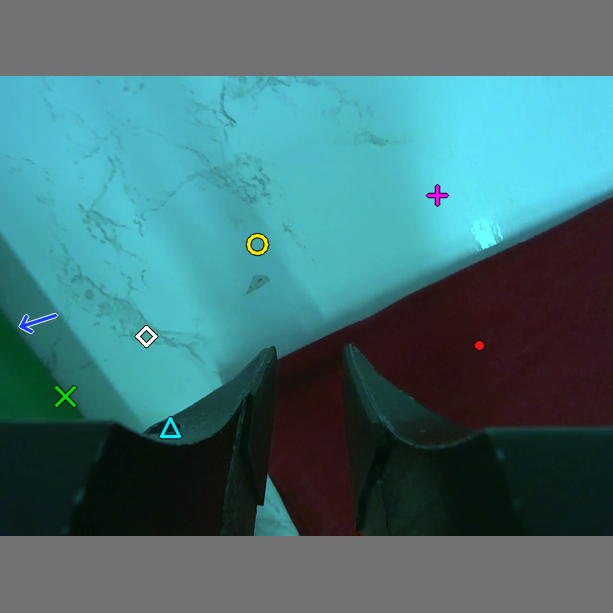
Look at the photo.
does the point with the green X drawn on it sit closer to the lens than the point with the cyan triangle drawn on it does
no
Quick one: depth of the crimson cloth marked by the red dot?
approx. 168 mm
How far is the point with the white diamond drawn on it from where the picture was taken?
approx. 175 mm
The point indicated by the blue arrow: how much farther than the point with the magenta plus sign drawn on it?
approx. 24 mm
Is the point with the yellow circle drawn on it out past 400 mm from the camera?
no
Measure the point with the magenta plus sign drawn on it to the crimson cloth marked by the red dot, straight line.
approx. 69 mm
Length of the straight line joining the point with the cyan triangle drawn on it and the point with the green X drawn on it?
approx. 147 mm
